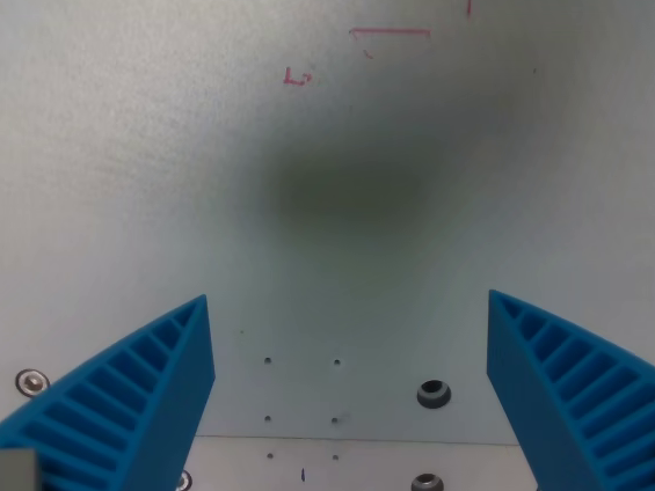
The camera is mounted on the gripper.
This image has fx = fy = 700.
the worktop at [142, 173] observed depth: 322 millimeters.
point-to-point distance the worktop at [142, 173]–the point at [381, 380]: 157 millimeters.
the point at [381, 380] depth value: 362 millimeters.
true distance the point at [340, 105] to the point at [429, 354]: 134 millimeters.
